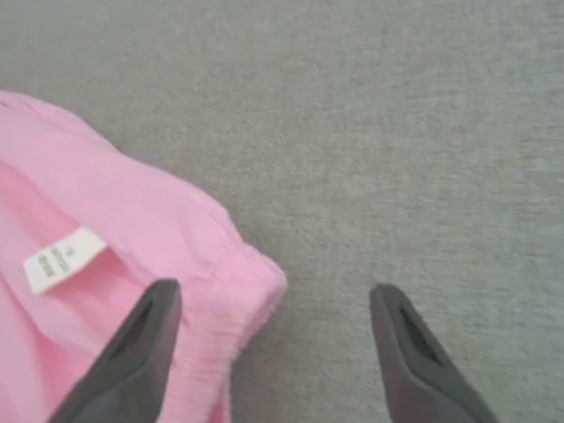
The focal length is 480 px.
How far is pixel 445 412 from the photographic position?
7.5 cm

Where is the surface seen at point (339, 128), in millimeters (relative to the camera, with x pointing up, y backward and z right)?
(31, -185, 21)

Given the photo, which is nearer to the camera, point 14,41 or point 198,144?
point 198,144

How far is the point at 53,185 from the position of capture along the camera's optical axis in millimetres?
189

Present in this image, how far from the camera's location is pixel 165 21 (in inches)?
9.98

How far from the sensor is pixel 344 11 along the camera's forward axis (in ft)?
0.70

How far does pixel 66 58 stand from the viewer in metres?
0.27

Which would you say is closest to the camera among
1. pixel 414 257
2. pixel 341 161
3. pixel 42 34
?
pixel 414 257

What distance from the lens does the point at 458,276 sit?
14.7 centimetres

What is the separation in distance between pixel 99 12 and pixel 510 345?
27.1cm

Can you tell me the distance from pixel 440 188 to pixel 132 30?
186 millimetres

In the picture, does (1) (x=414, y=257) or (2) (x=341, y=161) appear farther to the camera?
(2) (x=341, y=161)

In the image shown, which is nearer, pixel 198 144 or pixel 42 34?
pixel 198 144

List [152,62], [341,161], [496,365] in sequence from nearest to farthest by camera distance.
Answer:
[496,365] < [341,161] < [152,62]

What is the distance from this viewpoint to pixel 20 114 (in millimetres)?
217

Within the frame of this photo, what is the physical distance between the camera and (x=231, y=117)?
0.673ft

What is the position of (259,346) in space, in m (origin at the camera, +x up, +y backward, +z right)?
(-0.045, -0.156, -0.007)

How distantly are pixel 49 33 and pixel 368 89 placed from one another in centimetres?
21.2

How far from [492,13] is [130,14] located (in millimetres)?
183

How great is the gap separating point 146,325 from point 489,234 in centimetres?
10.8

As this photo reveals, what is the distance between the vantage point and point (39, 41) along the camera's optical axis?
295 millimetres

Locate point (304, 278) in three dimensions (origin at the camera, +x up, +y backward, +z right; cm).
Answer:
(-2.2, -16.2, 0.8)
